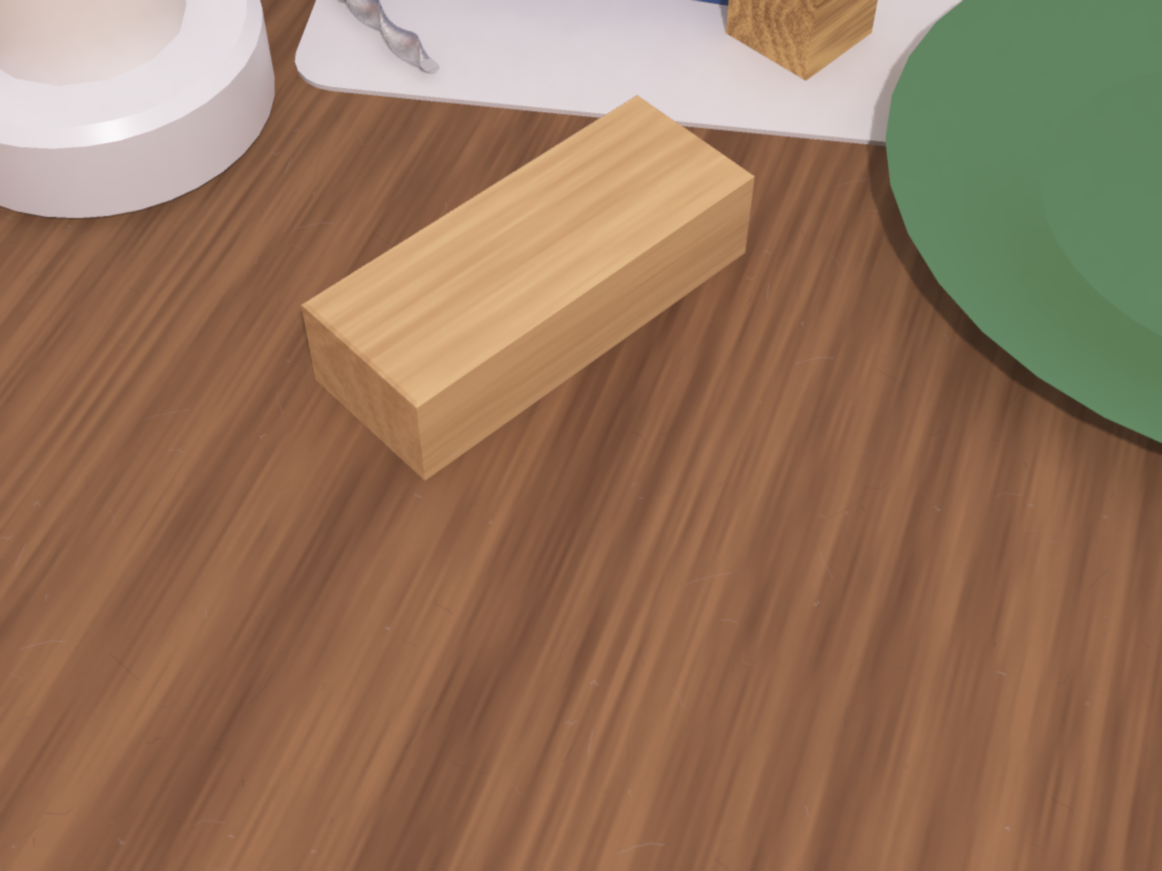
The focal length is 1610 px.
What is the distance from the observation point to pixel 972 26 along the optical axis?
1.667ft

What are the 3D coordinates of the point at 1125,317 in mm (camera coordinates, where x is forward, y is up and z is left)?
(449, 33, -151)

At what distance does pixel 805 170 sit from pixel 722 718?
0.19m

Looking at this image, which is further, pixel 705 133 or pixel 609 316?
pixel 705 133

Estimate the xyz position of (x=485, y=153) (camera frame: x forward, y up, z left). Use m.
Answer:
(0.497, 0.087, 0.029)

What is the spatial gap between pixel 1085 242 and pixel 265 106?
249 mm

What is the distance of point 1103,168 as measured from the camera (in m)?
0.49

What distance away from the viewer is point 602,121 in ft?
1.50

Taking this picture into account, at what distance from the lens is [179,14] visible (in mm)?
477

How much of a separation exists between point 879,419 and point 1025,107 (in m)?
0.13

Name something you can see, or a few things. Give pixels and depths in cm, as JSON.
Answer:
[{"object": "block", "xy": [527, 283], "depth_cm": 42.0}]

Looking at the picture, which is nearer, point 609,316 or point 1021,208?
point 609,316

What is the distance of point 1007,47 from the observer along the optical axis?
0.51m

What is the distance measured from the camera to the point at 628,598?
15.70 inches

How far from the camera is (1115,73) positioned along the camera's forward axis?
1.680ft

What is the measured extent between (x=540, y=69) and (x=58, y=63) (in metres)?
0.15

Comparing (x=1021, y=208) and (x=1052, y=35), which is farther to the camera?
(x=1052, y=35)

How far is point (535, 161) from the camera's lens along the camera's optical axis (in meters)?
0.45
